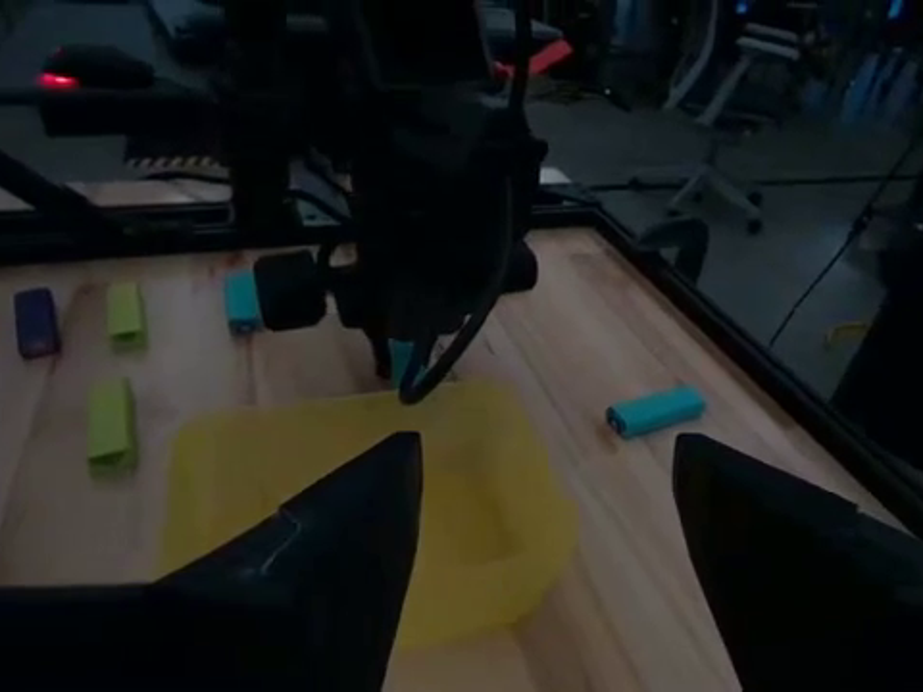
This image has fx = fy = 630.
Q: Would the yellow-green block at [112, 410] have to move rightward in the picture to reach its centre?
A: yes
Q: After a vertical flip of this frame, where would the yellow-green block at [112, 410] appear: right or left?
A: left
